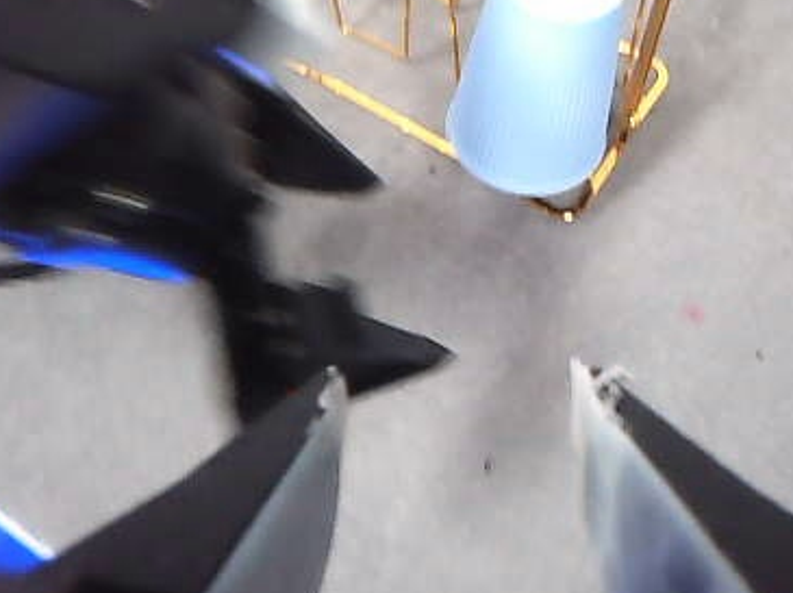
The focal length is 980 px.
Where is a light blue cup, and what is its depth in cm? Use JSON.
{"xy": [531, 109], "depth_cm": 43.8}
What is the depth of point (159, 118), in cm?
23.5
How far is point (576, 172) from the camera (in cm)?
47.8
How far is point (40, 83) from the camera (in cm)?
20.8
